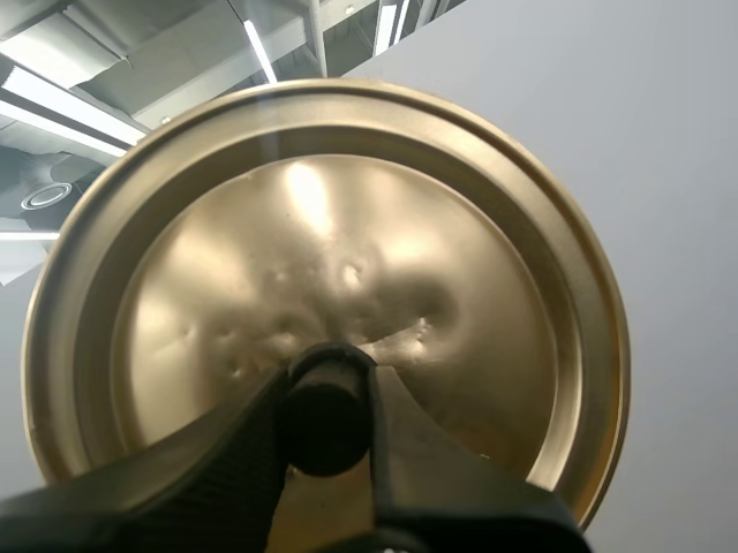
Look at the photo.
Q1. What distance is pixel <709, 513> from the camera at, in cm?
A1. 37.4 centimeters from the camera.

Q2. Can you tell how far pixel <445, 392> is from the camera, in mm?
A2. That's 165 millimeters.

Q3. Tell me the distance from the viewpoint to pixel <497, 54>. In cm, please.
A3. That's 35.3 centimeters.

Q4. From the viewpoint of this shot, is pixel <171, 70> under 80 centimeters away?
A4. no

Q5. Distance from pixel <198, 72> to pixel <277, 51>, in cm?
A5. Looks like 33.2 centimeters.

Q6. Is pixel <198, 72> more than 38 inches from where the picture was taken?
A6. yes

